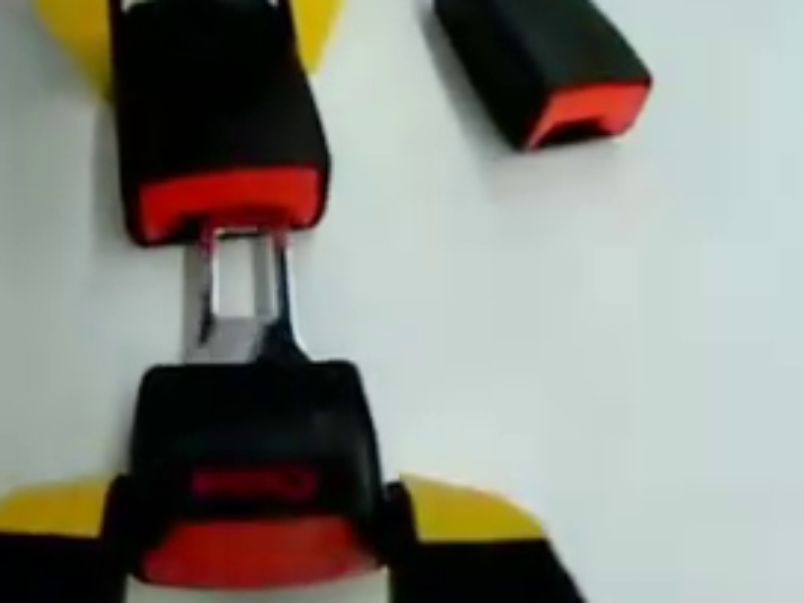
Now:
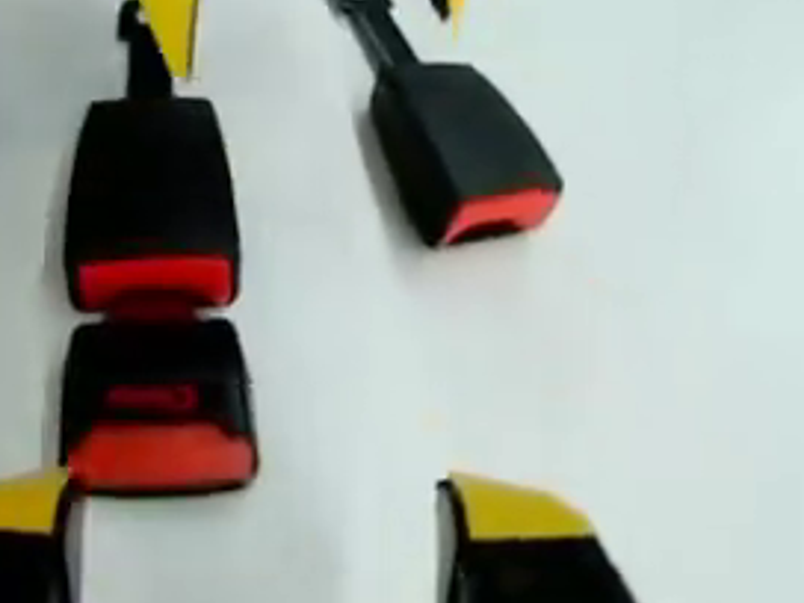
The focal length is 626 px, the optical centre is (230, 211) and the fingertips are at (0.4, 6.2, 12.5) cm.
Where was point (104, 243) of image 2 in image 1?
[169, 159]
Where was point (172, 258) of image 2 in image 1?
[253, 169]
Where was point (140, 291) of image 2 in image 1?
[214, 213]
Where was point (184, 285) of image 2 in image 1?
[267, 200]
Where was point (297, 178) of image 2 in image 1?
[361, 84]
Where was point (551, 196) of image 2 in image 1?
[640, 90]
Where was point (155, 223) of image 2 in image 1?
[226, 131]
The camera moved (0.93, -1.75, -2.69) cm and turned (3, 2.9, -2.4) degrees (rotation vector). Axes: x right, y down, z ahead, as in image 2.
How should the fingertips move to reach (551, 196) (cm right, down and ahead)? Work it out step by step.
Same point in image 1: (640, 90)
Lens distortion: too large to triangulate
Depth by eye ~ 19.3 cm
Right of the camera ~ 10.9 cm
Down from the camera ~ -0.5 cm
Offset = (right, down, depth) - fingertips = (10.9, -0.5, 19.3) - (0.4, 6.2, 12.5) = (10.5, -6.7, 6.8) cm
Between the fingers? no
